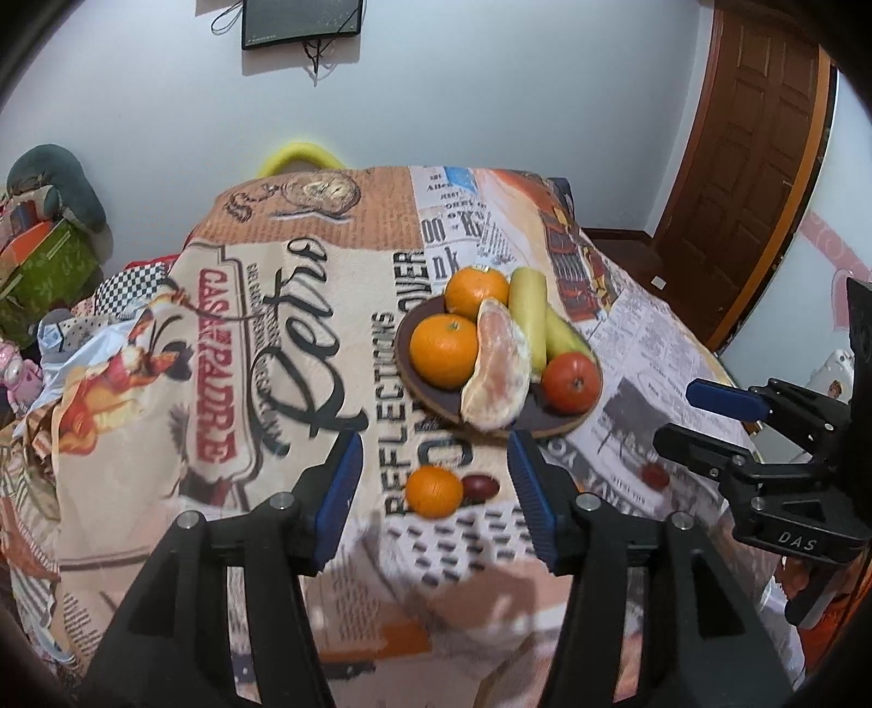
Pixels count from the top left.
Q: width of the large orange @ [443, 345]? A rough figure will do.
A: Close to 54 millimetres.
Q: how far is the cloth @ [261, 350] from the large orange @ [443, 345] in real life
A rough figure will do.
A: About 167 millimetres apart.
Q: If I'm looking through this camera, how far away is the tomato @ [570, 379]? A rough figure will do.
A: 236 millimetres, roughly.
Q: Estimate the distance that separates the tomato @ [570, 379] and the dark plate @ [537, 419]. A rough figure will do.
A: Straight line: 43 millimetres.
